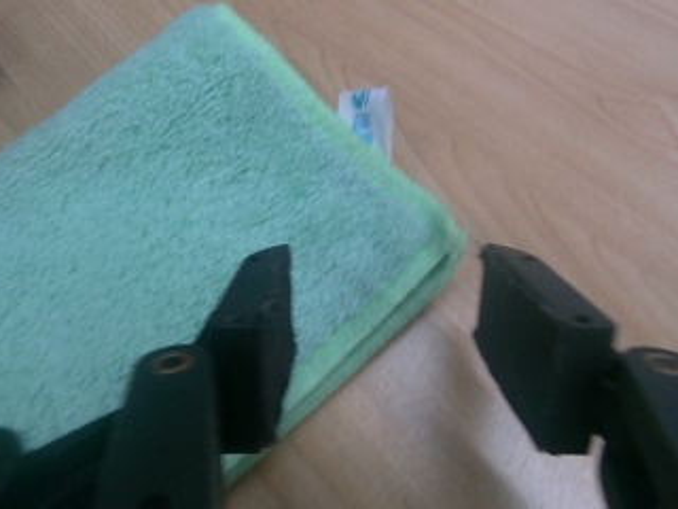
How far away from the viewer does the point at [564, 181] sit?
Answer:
14.6 cm
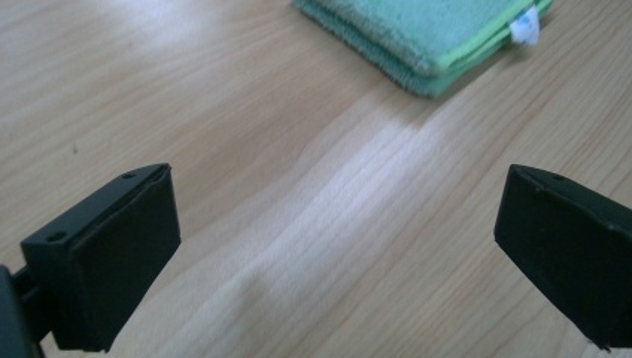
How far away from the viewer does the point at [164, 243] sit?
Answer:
8.0 cm
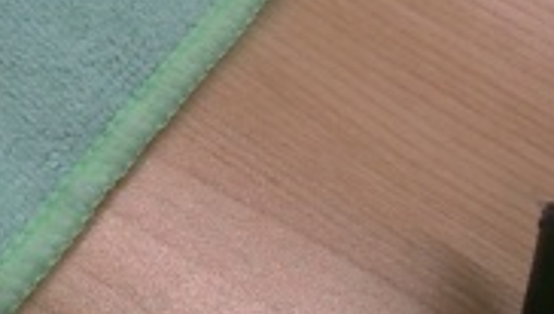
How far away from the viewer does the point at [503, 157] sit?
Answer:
12.1 cm
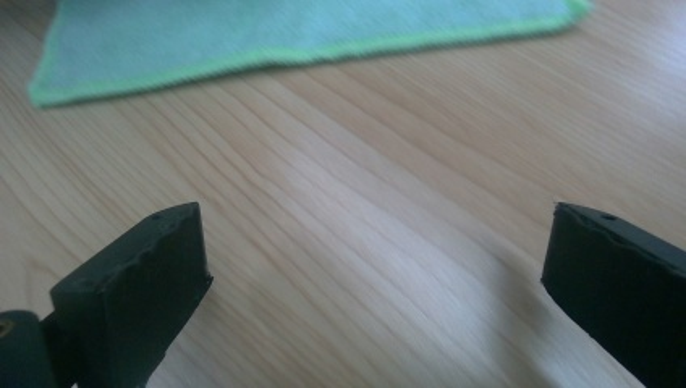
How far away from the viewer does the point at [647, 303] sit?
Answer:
6.1 cm
